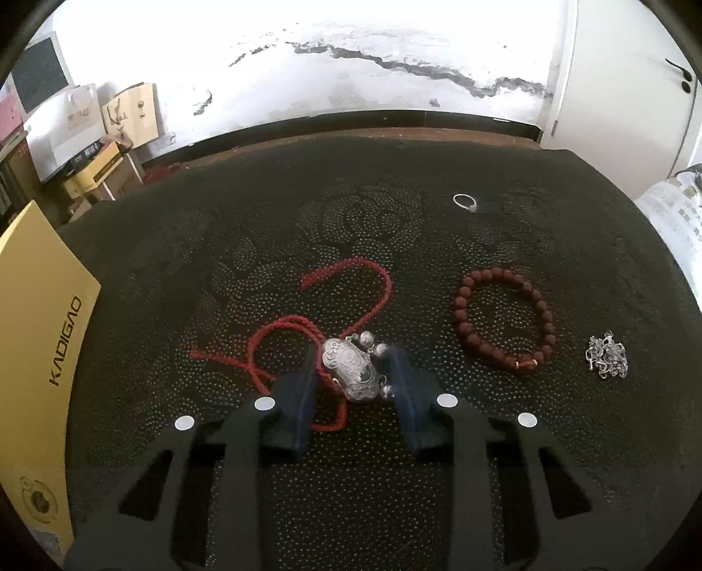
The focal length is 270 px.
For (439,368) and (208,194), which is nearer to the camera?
(439,368)

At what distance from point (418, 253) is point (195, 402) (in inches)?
6.22

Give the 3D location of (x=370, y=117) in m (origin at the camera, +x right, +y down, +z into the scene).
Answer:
(0.095, -0.880, 1.228)

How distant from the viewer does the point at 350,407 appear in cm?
11.5

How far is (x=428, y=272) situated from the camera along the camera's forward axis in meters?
0.16

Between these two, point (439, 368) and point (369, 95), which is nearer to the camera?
point (439, 368)

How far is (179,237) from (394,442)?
8.46 inches

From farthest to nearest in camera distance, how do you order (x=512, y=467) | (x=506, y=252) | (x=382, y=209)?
(x=382, y=209) → (x=506, y=252) → (x=512, y=467)

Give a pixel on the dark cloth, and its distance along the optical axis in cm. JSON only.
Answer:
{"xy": [307, 211], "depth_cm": 19.5}

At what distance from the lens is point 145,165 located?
1.18 m

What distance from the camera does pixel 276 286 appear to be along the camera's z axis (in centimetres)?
15.7

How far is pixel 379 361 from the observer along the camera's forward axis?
111mm

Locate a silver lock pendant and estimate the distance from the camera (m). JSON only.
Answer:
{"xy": [353, 368], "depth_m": 0.108}

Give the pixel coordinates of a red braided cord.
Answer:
(388,284)

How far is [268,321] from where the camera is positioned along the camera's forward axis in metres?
0.14

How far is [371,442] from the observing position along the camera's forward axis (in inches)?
4.15

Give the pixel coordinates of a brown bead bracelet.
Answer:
(504, 321)

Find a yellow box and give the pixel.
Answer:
[39, 334]

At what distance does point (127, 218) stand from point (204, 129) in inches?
51.89

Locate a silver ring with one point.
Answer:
(465,202)

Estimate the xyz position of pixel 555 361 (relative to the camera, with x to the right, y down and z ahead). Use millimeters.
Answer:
(116, 44, 117)

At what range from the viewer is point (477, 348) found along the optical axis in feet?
0.41

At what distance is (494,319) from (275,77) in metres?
1.42
